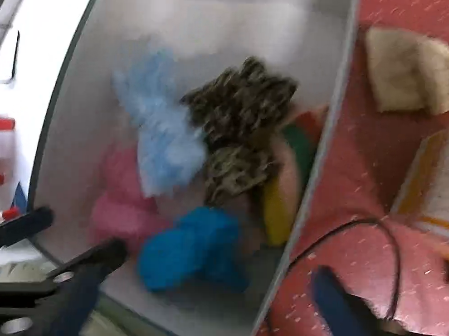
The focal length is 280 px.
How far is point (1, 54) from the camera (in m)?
1.412
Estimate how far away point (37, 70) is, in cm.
118.8
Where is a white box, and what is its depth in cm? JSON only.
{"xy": [232, 24], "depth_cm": 22.1}
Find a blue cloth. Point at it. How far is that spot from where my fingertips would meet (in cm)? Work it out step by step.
Where the fingertips would meet: pixel (207, 267), depth ~ 12.9 cm
Blue cloth: pixel (192, 251), depth ~ 17.4 cm
Forward = object depth - fingertip depth = 17.4 - 12.9 = 4.5 cm
Right of the fingertips ~ -0.9 cm
Down from the fingertips ~ 0.2 cm
Distance = sqrt(forward**2 + right**2 + down**2) = sqrt(4.5**2 + (-0.9)**2 + 0.2**2) = 4.6 cm
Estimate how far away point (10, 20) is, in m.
1.400
